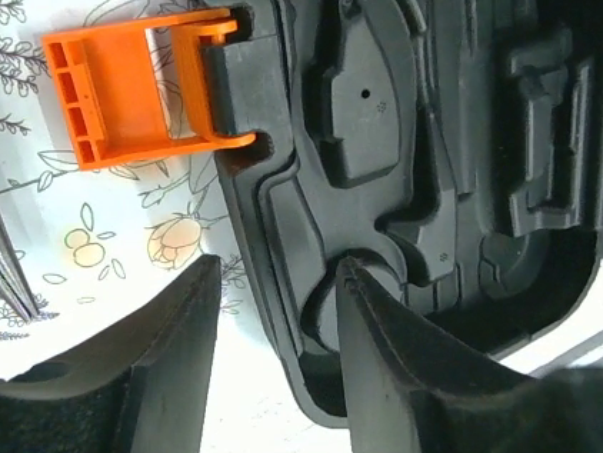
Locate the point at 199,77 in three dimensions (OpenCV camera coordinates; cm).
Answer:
(-2.6, -3.7, 13.7)

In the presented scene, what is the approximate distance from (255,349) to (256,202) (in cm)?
7.6

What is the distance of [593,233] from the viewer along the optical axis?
22.4cm

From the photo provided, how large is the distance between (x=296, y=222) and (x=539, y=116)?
0.10 meters

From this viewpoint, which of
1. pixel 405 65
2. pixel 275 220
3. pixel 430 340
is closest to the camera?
pixel 430 340

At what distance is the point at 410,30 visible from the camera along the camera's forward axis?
173 millimetres

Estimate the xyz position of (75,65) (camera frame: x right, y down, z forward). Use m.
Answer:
(-0.056, -0.040, 0.133)

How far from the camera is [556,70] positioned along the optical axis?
19.2 centimetres

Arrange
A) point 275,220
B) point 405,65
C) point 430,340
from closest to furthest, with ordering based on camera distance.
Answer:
point 430,340 → point 275,220 → point 405,65

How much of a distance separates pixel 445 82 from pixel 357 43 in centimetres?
4.1

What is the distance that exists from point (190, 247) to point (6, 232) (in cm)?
5.6

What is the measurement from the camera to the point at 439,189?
7.70 inches

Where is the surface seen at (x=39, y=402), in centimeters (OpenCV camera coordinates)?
(-2.0, 1.4, 4.3)

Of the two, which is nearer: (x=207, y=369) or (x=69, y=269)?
(x=207, y=369)

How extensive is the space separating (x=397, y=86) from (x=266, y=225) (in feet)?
0.21

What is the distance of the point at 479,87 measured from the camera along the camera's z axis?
0.631 ft

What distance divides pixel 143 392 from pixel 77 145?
0.301ft

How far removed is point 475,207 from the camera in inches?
8.16

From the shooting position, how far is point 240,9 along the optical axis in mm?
128

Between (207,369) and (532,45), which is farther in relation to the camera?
(532,45)

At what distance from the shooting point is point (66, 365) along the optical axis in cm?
7.7

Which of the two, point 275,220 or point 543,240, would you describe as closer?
point 275,220

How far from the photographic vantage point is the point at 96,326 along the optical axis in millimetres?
174
